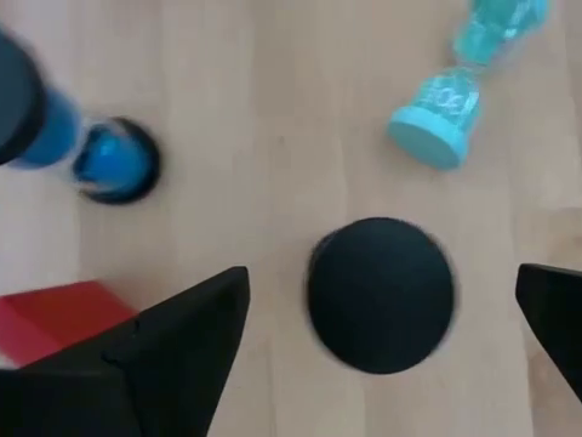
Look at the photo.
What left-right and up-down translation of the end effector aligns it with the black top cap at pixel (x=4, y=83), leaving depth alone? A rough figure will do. 109 millimetres to the left, 52 millimetres up
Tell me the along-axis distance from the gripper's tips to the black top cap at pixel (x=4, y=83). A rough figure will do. 22 millimetres
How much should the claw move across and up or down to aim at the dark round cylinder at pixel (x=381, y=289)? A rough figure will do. 2 millimetres to the left, 4 millimetres down
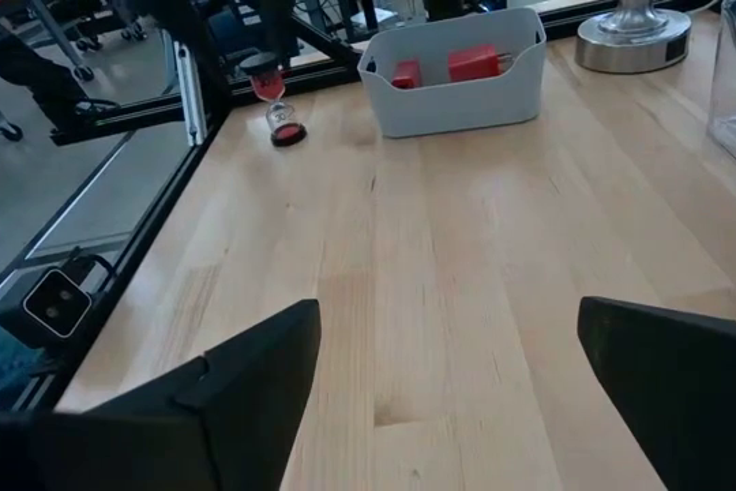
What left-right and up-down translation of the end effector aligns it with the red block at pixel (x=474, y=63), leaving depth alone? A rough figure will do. 55 millimetres to the right, 71 millimetres up
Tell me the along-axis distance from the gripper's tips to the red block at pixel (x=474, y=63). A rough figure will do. 422 millimetres
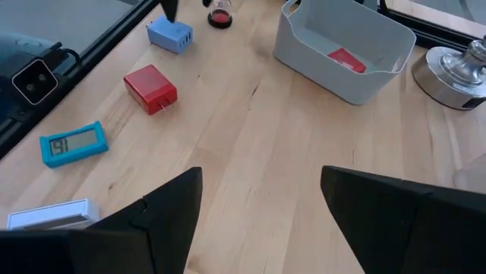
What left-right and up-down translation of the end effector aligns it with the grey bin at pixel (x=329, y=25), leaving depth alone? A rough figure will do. 154 millimetres to the right, 88 millimetres up
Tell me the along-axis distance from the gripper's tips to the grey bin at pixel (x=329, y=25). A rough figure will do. 409 millimetres
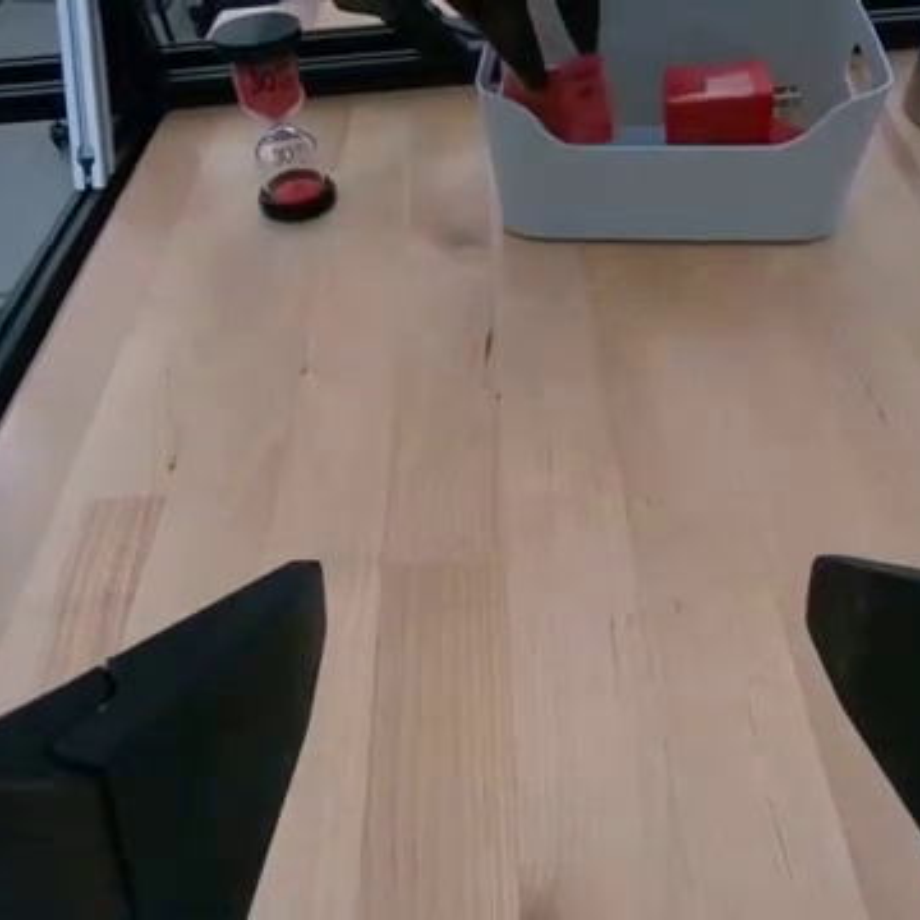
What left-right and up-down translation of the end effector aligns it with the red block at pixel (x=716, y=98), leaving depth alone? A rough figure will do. 99 millimetres to the right, 79 millimetres up
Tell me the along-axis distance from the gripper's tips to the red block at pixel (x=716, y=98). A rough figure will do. 363 millimetres
